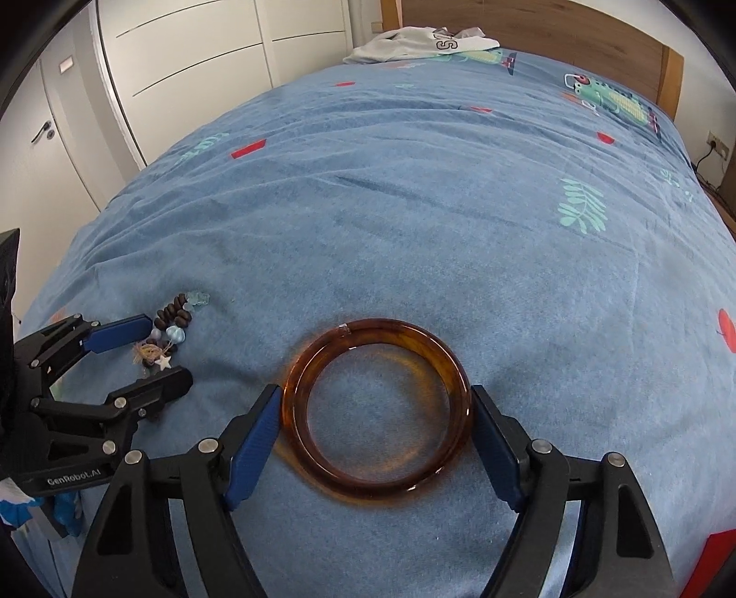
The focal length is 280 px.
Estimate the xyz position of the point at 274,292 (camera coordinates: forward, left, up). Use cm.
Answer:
(14.5, 5.3, 1.1)

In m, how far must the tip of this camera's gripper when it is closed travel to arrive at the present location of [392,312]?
0.04

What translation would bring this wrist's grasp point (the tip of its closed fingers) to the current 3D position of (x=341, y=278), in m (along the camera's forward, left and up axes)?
(0.016, 0.018, 0.055)

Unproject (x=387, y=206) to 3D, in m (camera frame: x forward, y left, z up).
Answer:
(0.177, -0.008, 0.070)

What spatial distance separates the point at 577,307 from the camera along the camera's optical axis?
0.13 metres

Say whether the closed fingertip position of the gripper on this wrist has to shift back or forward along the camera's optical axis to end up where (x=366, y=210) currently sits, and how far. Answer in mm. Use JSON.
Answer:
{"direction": "forward", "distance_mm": 46}

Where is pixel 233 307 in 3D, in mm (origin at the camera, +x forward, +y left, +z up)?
(144, 78, 4)

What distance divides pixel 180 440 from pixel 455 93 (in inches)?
22.75

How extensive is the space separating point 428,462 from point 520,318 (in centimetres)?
8.0

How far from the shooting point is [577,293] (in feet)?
0.43

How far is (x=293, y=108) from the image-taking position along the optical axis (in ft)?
1.23

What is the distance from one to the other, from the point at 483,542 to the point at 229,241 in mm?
221

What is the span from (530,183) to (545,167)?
0.174ft

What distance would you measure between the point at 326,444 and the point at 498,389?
0.07 m

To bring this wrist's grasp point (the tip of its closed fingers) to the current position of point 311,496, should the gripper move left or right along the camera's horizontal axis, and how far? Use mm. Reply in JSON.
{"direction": "left", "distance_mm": 26}

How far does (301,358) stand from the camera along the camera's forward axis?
0.392ft

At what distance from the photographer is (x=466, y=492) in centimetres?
8.7

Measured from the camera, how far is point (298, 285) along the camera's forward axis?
0.480 feet

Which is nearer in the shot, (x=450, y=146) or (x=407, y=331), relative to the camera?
(x=407, y=331)

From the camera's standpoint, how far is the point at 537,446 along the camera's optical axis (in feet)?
0.22

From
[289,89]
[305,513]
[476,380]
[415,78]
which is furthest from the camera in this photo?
[289,89]

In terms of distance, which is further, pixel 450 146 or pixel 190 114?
pixel 190 114

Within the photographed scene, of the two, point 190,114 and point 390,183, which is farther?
point 190,114

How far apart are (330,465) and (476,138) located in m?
0.31

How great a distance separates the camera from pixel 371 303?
13.6cm

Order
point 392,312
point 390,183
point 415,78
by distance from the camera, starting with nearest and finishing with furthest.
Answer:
point 392,312 < point 390,183 < point 415,78

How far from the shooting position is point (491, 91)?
402 millimetres
